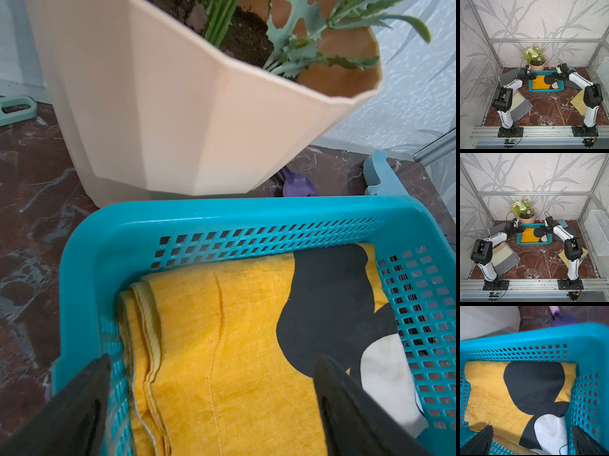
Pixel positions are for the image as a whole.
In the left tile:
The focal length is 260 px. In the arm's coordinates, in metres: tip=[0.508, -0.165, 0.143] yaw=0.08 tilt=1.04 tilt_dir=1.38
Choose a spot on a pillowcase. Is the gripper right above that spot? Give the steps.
Pillowcase: at (226, 355)
Spot straight below the gripper: (159, 374)
Offset right in the picture: about 0.053 m
Offset up in the picture: about 0.012 m
Picture right, in the arm's axes = (cos(yaw), sin(yaw)) = (cos(0.08), sin(0.08)) = (0.997, 0.080)
Picture up, in the arm's axes = (-sin(yaw), cos(yaw)) = (-0.080, 0.997)
Move = offset right * picture right + offset up * picture up = 0.053 * (0.997, 0.080) + 0.012 * (-0.080, 0.997) = (0.052, 0.016) m
Target = tip + move = (0.508, -0.165) + (0.052, 0.016) = (0.560, -0.149) m
Length of the move = sqrt(0.052^2 + 0.016^2) = 0.054 m
Lined up (within 0.02 m)? 0.054 >= 0.02, so no
